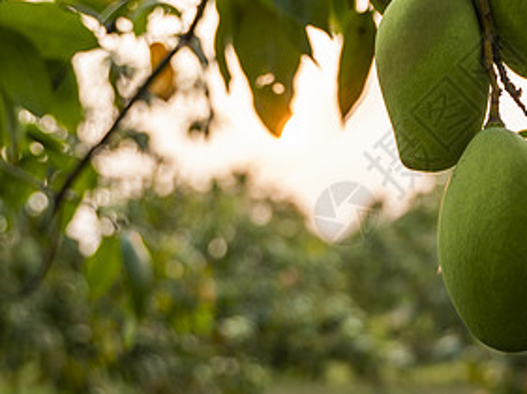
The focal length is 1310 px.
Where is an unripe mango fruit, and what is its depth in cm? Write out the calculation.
Location: (499, 241)
Endpoints: (496, 128), (505, 351)
Apparent size = sqrt((505 - 496)**2 + (351 - 128)**2) = 223 px
Actual size ~ 11.4 cm
Depth = focal length * actual size / apparent size = 1310 * 11.4 / 223 = 67.0 cm
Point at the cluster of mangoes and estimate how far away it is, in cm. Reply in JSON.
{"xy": [488, 158], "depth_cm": 67.8}
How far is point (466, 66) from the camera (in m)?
0.704
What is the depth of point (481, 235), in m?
0.667
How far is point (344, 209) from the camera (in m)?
0.925
